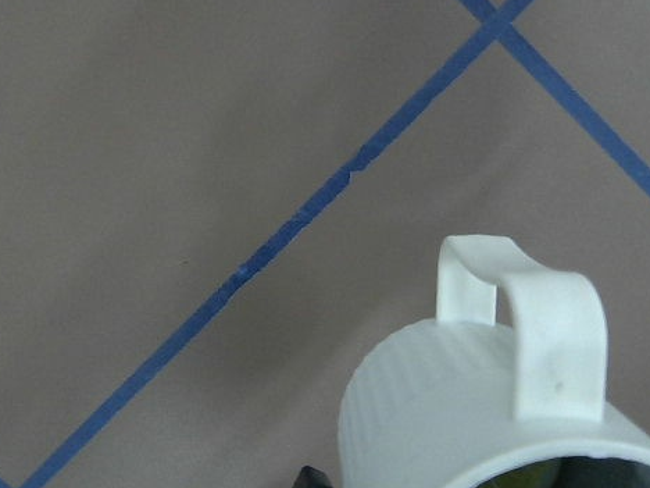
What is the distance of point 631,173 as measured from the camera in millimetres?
331

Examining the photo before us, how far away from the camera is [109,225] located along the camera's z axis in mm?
348

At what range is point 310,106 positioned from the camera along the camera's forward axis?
326mm

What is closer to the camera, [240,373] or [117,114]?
[117,114]

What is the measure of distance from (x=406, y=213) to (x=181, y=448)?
0.630 ft

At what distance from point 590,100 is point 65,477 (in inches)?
14.39

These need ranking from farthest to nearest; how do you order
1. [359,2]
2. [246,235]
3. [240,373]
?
[240,373] > [246,235] > [359,2]

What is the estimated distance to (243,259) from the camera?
1.151 ft

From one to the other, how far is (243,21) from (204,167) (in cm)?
7.7

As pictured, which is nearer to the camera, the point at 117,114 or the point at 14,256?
the point at 117,114

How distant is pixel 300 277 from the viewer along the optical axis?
353 millimetres

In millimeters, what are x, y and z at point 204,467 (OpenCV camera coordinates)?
(-71, 132, 388)

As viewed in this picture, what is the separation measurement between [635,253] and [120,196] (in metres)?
0.274

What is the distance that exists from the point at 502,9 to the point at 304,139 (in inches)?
4.55

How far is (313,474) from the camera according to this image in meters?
0.176

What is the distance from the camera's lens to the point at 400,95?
12.73 inches

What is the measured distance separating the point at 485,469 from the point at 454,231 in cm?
21.8

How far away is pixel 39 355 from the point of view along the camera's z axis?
1.218ft

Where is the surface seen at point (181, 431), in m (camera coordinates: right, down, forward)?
(-0.084, 0.110, 0.382)

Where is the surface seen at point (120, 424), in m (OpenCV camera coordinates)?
(-0.120, 0.106, 0.382)

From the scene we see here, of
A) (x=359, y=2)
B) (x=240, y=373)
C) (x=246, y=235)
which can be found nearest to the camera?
(x=359, y=2)

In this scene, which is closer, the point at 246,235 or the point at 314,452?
the point at 246,235

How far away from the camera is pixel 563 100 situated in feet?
1.056
